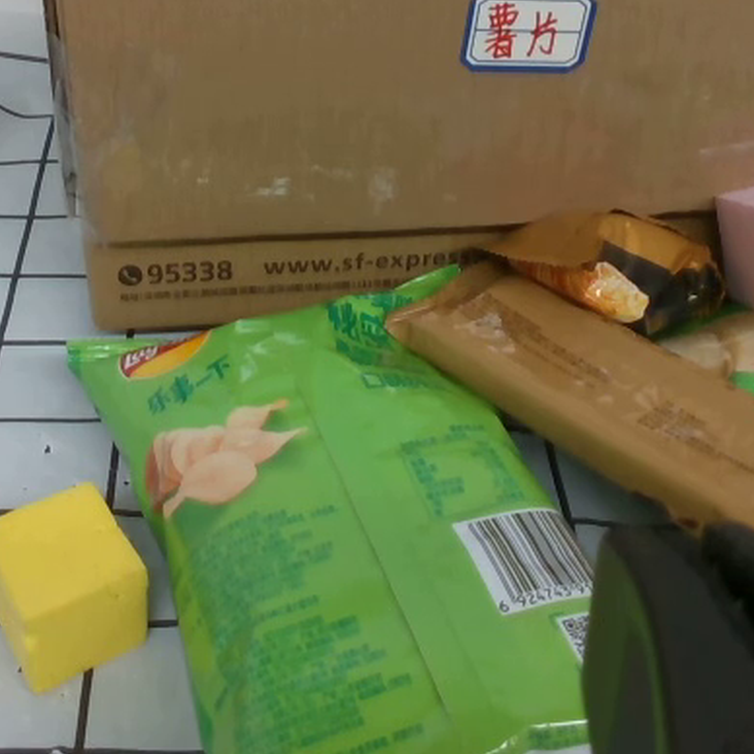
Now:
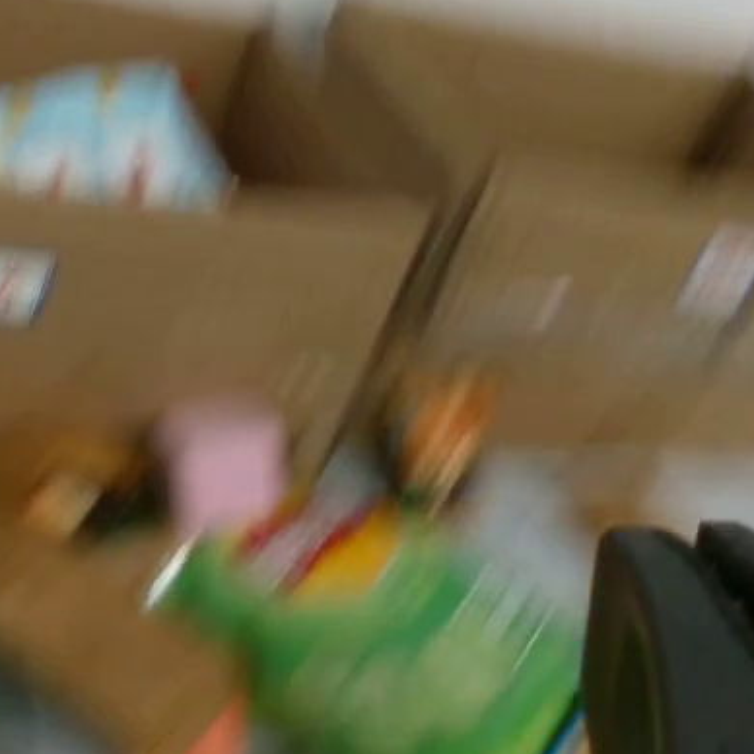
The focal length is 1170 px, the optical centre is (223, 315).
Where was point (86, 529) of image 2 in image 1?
[649, 320]
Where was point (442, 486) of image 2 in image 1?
out of view
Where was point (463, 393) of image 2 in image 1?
out of view
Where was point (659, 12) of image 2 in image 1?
out of view
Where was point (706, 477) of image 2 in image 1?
out of view
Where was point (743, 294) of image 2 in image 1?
out of view
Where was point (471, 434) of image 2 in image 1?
out of view
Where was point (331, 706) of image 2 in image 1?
out of view
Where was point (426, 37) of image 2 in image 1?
out of view
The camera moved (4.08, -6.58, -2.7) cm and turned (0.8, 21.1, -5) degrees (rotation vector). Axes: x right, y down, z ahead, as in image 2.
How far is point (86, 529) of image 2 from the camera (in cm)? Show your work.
Same point in image 1: (649, 320)
Lens distortion: small
Without the rotation = (649, 320) rotated by (-0.8, -21.1, 5) degrees = (199, 352)
Parallax in y = 352 - 529 = -177 px
Pixels from centre = 352 - 315 = 37 px
Depth = (focal length · move down - pixels from centre · move ahead) / parallax = (1170 · (-6.58) - 37 · (-2.7)) / (-177) = (-7698.6 - (-99.9)) / (-177) = -7598.7 / (-177) = 42.9 cm
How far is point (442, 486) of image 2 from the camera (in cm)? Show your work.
Same point in image 1: out of view, so can't triangulate
Depth by eye ≈ 54.3 cm
